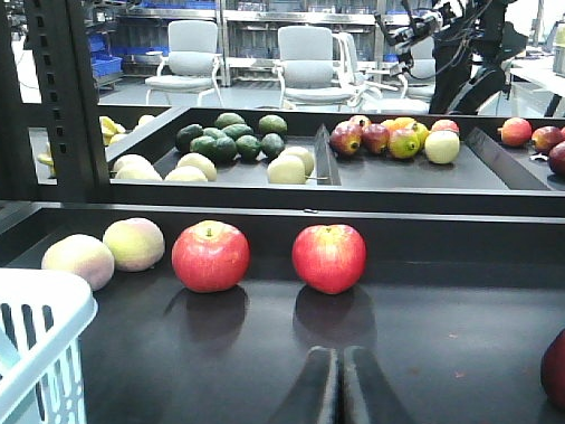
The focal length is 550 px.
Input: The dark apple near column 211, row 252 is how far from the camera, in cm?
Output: 69.2
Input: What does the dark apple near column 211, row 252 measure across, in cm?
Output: 9.7
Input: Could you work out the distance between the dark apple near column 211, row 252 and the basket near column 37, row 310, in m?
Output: 0.270
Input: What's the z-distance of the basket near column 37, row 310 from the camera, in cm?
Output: 43.7
